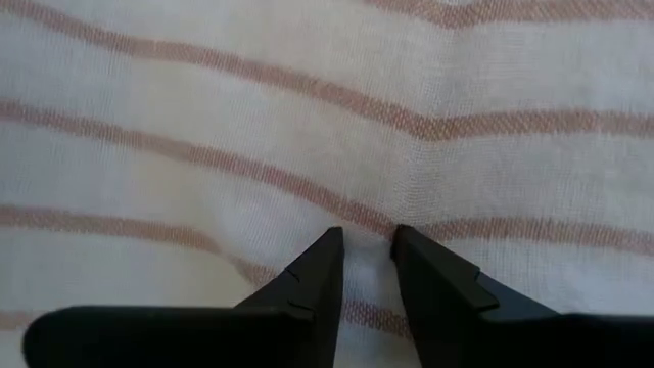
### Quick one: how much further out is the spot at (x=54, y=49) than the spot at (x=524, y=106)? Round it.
Approx. 2 centimetres

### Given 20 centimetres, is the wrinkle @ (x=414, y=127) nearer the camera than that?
Yep

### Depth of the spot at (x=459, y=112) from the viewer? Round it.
Approx. 10 centimetres

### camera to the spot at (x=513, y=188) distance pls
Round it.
Approx. 10 centimetres

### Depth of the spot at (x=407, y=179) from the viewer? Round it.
Approx. 10 centimetres

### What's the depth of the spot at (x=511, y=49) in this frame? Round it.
Approx. 10 centimetres

